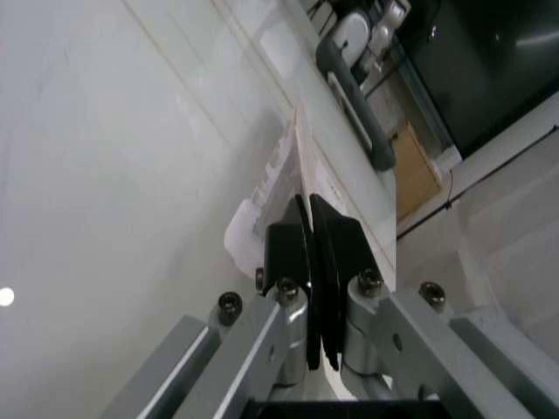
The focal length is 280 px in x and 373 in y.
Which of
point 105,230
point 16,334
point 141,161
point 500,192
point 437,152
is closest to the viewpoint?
point 16,334

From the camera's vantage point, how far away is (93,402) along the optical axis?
0.083 meters

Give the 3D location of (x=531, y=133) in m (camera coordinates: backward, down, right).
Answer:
(-1.630, -0.335, 1.475)

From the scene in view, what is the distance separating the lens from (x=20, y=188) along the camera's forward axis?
91mm

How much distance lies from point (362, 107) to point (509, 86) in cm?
177.1

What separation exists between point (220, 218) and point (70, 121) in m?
0.074

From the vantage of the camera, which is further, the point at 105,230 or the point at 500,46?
the point at 500,46

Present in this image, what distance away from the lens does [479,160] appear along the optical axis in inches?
71.18

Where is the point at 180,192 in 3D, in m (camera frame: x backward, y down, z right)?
(-0.142, -0.007, -0.049)

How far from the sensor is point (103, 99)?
129 millimetres

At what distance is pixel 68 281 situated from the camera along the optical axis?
90 millimetres

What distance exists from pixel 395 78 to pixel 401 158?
46.7cm

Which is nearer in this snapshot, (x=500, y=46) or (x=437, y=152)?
(x=500, y=46)

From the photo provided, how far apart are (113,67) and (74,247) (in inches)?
3.13

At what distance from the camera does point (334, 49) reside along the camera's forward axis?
49.7 centimetres

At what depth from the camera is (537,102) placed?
1.662 m

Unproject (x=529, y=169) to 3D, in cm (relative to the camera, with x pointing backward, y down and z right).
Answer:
(-137.6, -14.8, 123.8)

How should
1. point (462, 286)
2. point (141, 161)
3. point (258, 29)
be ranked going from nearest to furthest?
1. point (141, 161)
2. point (258, 29)
3. point (462, 286)

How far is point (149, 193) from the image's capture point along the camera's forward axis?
5.03 inches

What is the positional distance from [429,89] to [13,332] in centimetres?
215.8

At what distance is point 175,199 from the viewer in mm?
138

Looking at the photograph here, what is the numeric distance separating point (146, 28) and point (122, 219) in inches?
4.30

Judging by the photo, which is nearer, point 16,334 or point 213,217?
point 16,334
